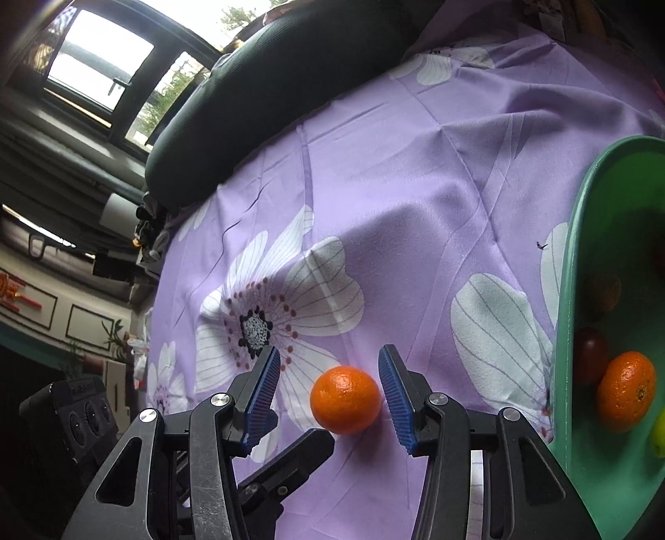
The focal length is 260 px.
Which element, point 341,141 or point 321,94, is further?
point 321,94

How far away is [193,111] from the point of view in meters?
0.404

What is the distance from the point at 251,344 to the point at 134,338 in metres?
2.178

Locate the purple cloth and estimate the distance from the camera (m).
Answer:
[416,187], 0.191 m

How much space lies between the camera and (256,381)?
0.288ft

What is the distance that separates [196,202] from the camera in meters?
0.554

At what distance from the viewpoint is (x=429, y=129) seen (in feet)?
0.650

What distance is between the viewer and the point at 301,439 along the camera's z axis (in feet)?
0.333

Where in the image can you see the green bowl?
(561,374)

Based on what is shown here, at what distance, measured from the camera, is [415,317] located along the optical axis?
0.159 metres

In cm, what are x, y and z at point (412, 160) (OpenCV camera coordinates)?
(7.4, -11.5, 20.8)

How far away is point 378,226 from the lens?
176 mm

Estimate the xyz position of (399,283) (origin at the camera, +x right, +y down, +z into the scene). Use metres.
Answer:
(0.045, -0.001, 0.168)

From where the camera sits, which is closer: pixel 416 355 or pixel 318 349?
pixel 416 355

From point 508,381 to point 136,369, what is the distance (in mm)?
1040

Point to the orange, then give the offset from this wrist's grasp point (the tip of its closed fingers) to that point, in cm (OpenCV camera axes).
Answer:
(345, 400), offset (0.6, 2.7, 0.3)

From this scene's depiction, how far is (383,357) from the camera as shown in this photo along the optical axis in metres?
0.108

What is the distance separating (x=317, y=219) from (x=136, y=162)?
136.7 centimetres

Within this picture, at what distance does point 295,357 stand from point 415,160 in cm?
20.7

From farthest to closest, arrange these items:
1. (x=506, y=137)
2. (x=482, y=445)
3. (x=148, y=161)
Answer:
(x=148, y=161) → (x=506, y=137) → (x=482, y=445)
